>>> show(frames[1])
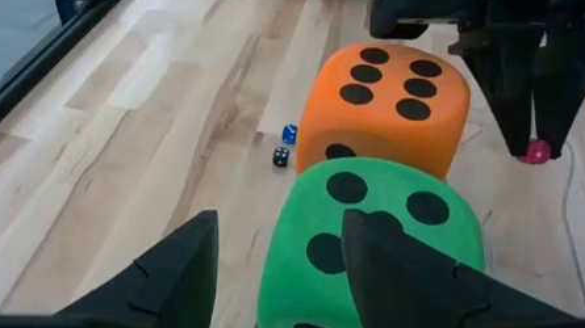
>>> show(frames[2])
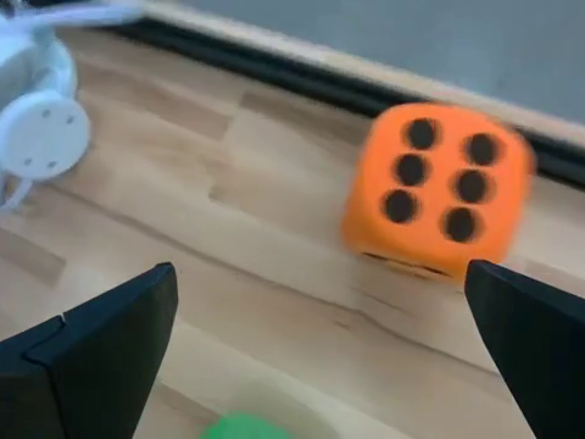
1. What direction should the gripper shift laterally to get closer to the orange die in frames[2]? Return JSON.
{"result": "right"}
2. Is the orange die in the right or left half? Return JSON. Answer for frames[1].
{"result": "right"}
